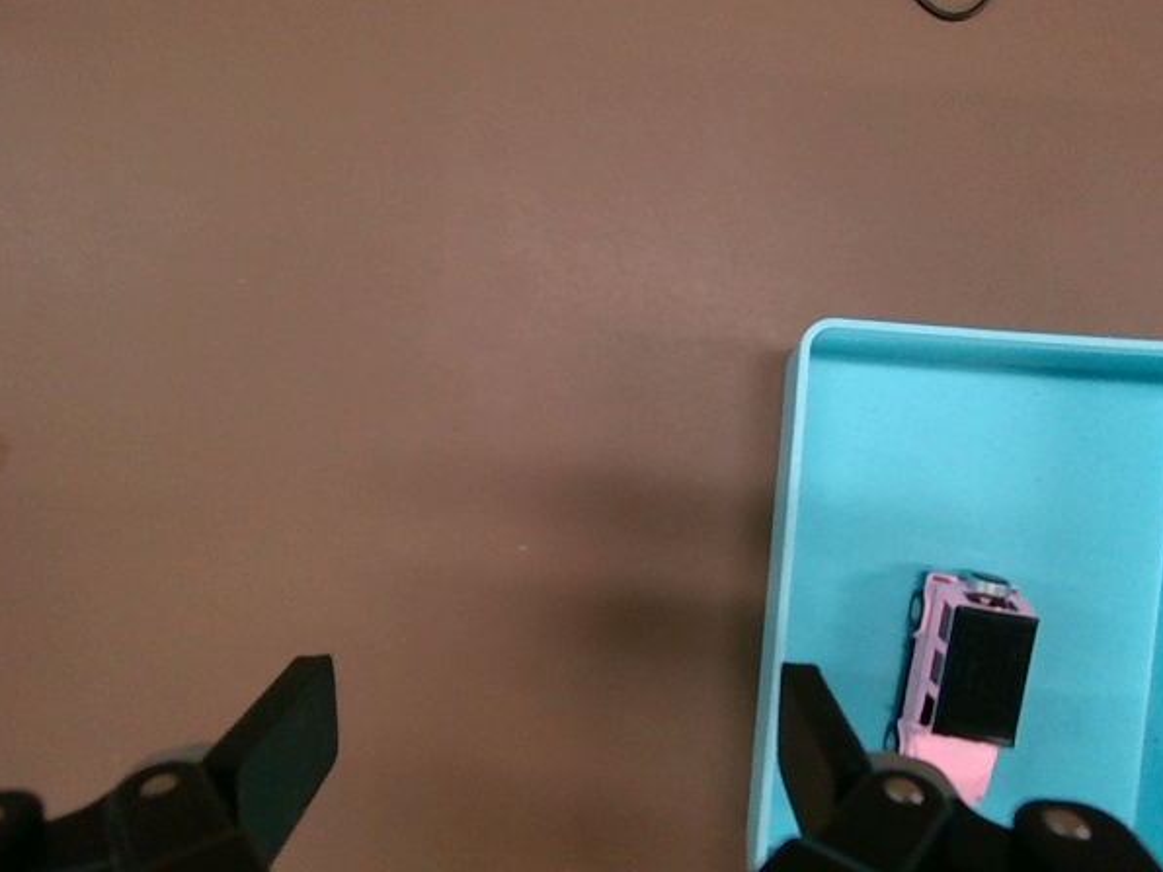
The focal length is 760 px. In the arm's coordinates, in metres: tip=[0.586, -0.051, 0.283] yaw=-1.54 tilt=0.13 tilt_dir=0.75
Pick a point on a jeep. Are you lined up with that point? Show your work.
Jeep: at (964, 668)
Going straight down, the gripper lands at: (632, 498)
Gap right in the image ≈ 0.174 m
Gap up in the image ≈ -0.081 m
Image right, in the arm's axes = (cos(yaw), sin(yaw)) = (cos(-1.54), sin(-1.54)) = (0.031, -1.000)
Image up, in the arm's axes = (-sin(yaw), cos(yaw)) = (1.000, 0.031)
Move = gap right × image right + gap up × image up = 0.174 × (0.031, -1.000) + (-0.081) × (1.000, 0.031) = (-0.076, -0.177) m
Goal = tip + move = (0.586, -0.051) + (-0.076, -0.177) = (0.510, -0.228) m
Distance to move = √((-0.076)² + (-0.177)²) = 0.193 m
Lined up (within 0.02 m)? 0.193 ≥ 0.02, so no
